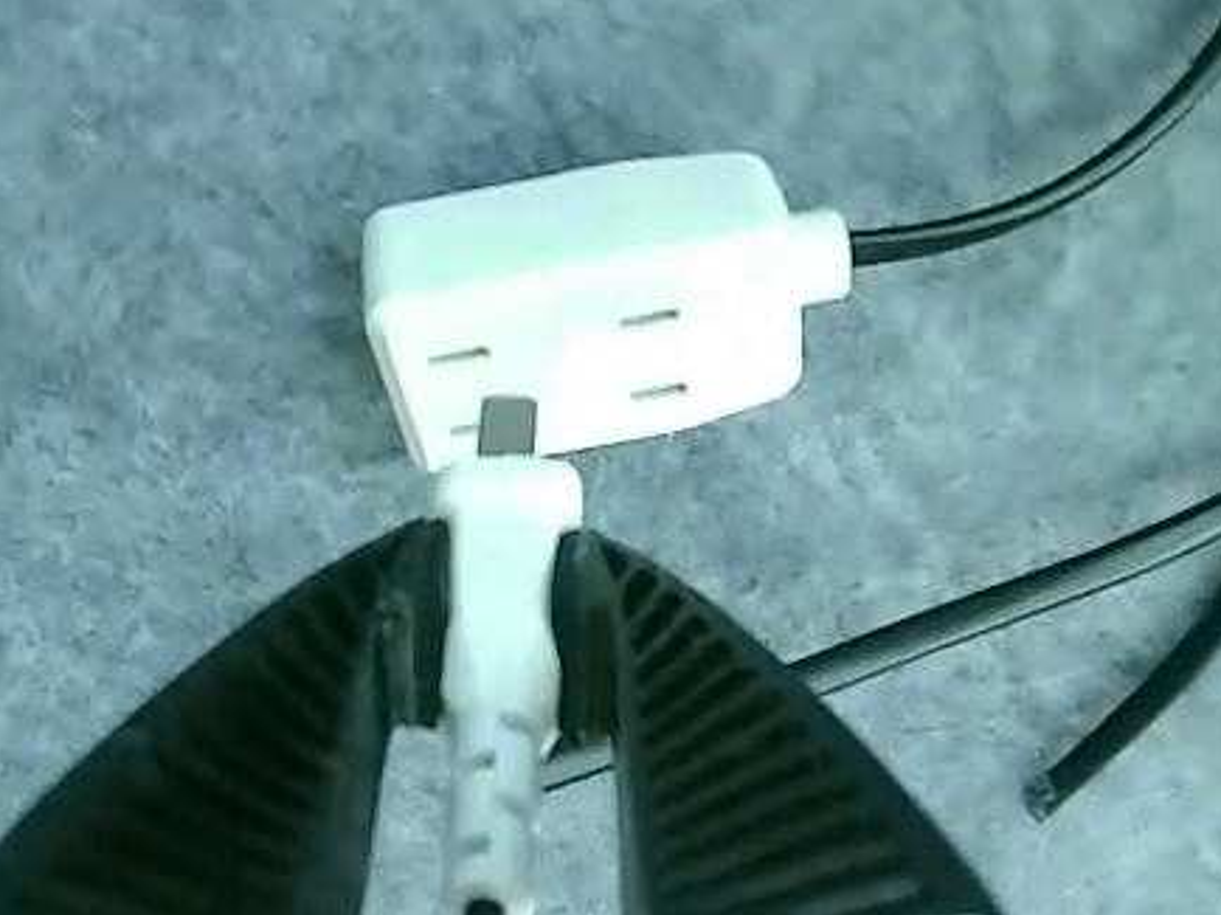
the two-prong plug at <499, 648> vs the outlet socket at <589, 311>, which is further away The outlet socket is more distant.
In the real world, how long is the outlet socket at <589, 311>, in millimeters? That's around 56mm.
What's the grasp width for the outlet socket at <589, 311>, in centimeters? I'd put it at 3.3cm.
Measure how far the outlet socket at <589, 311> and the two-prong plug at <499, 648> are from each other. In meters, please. Somewhere around 0.041m.
